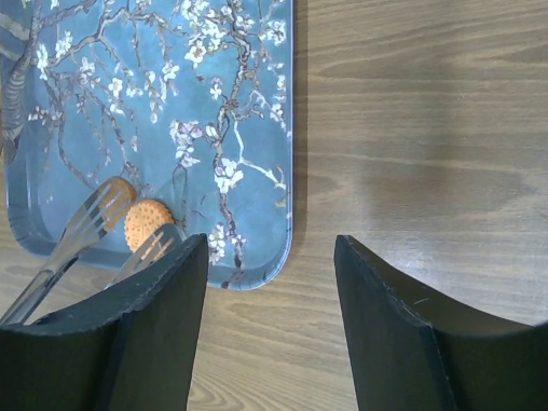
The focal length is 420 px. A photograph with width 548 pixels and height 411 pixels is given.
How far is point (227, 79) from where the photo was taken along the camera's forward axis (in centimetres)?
29.6

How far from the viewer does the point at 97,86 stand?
0.353 meters

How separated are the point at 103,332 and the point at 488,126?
0.228 metres

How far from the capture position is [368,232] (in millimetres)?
267

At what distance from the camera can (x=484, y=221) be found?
23.6 cm

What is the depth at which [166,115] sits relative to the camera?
0.322m

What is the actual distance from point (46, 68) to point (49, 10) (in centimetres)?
5.2

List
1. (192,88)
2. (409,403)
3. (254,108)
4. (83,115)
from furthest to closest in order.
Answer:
(83,115) > (192,88) > (254,108) > (409,403)

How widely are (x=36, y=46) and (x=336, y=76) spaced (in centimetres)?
29.8

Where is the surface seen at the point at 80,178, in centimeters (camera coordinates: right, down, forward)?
(-17.4, -2.4, 37.5)

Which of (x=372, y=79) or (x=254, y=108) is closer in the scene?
(x=372, y=79)

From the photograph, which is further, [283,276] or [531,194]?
[283,276]

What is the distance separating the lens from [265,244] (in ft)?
0.973

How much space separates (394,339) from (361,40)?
221 millimetres

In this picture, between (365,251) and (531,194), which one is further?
(531,194)

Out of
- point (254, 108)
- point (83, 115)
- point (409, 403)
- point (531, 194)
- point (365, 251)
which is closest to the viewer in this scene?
point (409, 403)

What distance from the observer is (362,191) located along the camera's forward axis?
0.872 feet

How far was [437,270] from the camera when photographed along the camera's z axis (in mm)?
251

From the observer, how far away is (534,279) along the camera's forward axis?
8.99 inches

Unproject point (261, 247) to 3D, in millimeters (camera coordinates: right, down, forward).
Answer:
(-9, 29, 298)

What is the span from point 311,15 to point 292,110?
65 millimetres

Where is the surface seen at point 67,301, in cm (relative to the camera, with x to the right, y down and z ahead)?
(-20.1, 9.3, 40.9)

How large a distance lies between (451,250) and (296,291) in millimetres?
106
